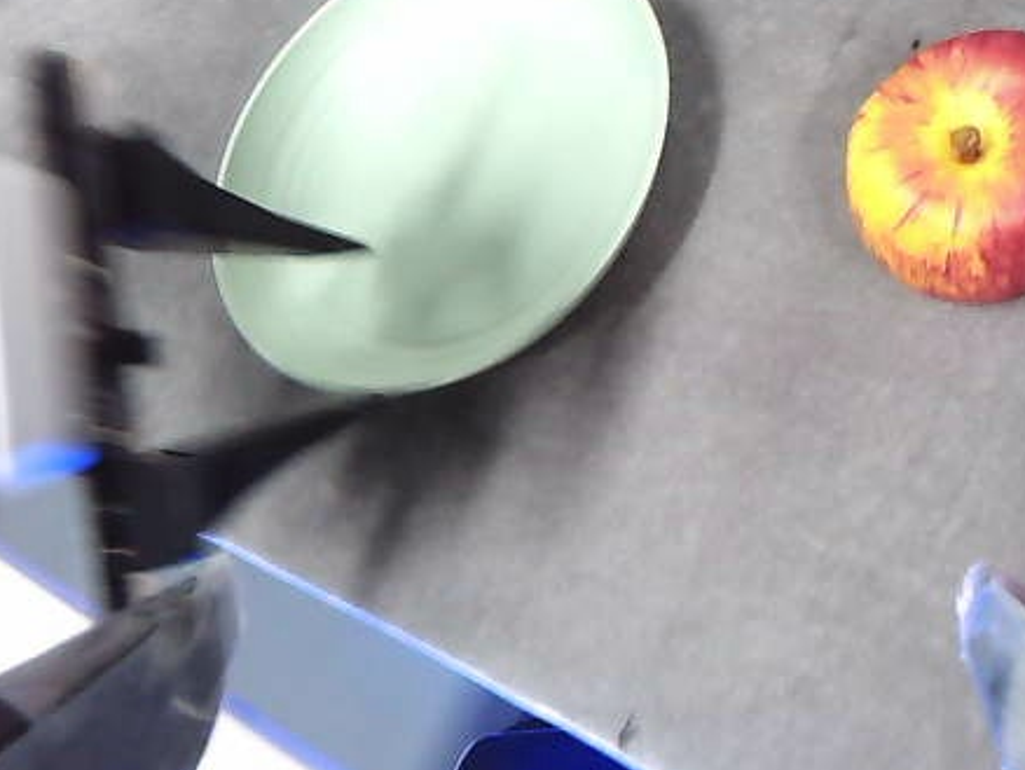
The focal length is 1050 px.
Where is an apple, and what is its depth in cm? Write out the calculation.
Position in the image: (984, 165)
Endpoints: (980, 31), (980, 303)
Size in the image = 303 - 31 = 272 px
Physical size ≈ 7.3 cm
Distance from the camera = focal length × physical size / size in the image = 1050 × 7.3 / 272 = 28.2 cm
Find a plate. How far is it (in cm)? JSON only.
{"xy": [473, 136], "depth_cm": 43.1}
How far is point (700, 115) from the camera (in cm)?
39.1
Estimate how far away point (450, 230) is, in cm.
41.9
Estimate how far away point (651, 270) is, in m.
0.378
